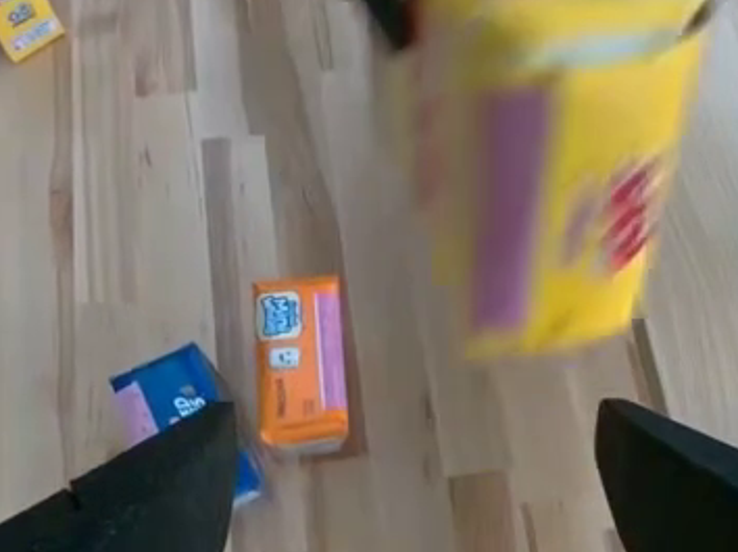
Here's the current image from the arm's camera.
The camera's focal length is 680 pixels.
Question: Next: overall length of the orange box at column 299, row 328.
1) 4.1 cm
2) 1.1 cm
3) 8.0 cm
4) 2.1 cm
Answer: 3

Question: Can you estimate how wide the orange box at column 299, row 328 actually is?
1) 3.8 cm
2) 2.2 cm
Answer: 1

